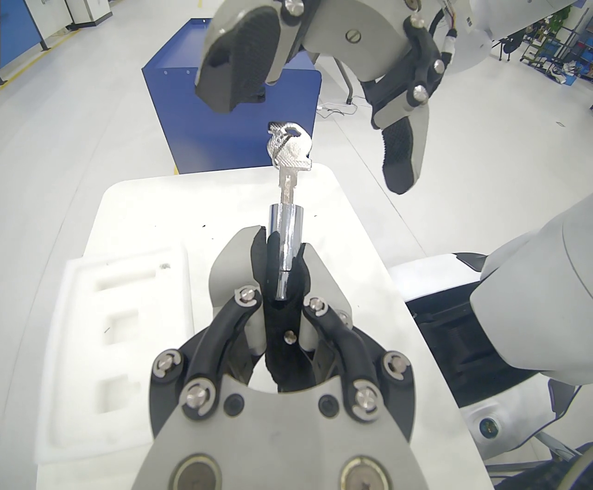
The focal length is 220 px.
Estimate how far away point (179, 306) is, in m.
0.35
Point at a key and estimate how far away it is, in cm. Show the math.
Location: (289, 145)
Edges: (289, 122), (289, 203)
Span in the image = 203 - 122 = 81 px
Actual span: about 4.8 cm
Depth = focal length * actual span / span in the image = 220 * 4.8 / 81 = 13.0 cm
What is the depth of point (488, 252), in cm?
131.0
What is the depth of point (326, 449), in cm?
4.8
